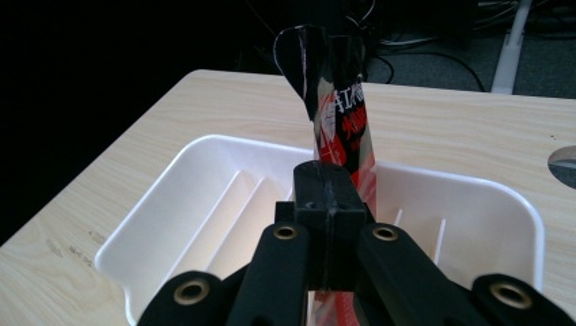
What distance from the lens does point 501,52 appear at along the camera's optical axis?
118.3cm

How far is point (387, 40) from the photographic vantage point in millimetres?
1486

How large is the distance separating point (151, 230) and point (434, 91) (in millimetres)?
319

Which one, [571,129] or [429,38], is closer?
[571,129]

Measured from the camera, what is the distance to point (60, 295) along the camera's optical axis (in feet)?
0.976

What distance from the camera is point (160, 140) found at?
0.423m

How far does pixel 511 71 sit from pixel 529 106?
1.070 meters

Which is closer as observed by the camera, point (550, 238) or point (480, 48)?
point (550, 238)

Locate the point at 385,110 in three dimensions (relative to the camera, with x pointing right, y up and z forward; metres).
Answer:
(0.111, 0.060, 0.333)

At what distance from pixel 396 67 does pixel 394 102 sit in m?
1.139

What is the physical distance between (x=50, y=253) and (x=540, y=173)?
500 mm

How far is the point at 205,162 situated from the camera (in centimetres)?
25.0

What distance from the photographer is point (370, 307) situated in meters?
0.069

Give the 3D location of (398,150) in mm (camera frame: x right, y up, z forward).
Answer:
(111, 14, 293)

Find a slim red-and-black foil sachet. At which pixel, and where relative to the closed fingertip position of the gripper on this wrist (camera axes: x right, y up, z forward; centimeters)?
(344, 133), offset (1.4, 2.0, 0.5)

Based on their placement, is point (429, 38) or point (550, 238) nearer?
point (550, 238)

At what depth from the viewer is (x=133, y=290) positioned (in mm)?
211

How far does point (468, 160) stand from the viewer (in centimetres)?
26.3
